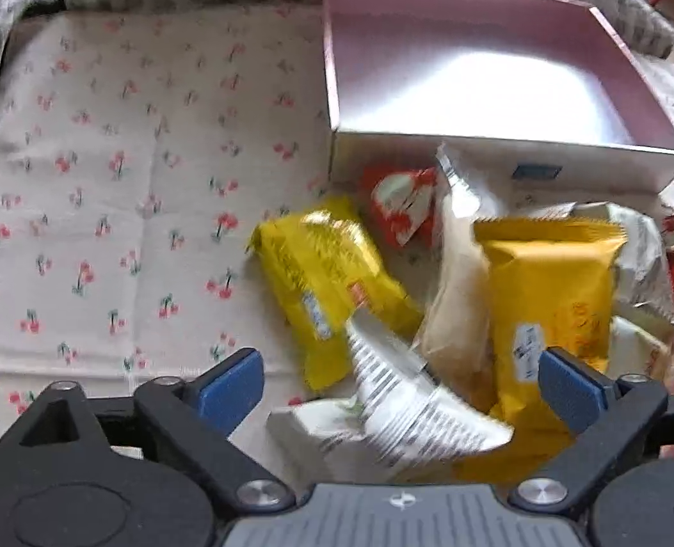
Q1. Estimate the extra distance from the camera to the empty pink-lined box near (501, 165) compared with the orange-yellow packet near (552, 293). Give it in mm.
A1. 78 mm

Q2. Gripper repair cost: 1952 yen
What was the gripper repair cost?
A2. 1952 yen

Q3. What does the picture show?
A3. A gripper reaches over a pile of wrapped packets beside an open box on a patterned cloth.

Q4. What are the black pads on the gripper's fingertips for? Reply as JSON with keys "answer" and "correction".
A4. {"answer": "probably for gripping things", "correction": "the pads are blue, not black"}

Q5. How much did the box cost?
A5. Can't tell from the photo.

